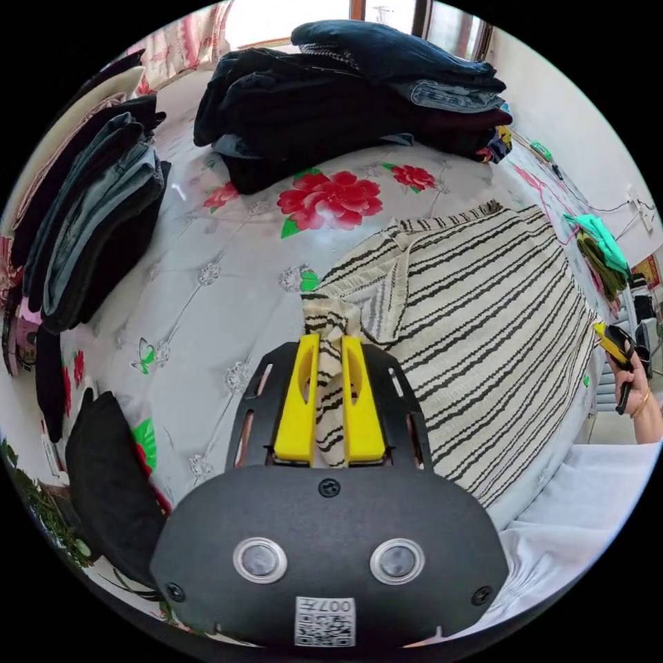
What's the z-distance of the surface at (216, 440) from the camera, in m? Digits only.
0.181
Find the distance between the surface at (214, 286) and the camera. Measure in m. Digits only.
0.224
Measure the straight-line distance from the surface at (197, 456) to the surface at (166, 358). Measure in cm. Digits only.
13.2
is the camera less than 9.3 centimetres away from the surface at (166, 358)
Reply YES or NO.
NO
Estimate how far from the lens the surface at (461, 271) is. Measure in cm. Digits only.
21.5
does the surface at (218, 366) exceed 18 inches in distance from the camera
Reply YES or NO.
NO
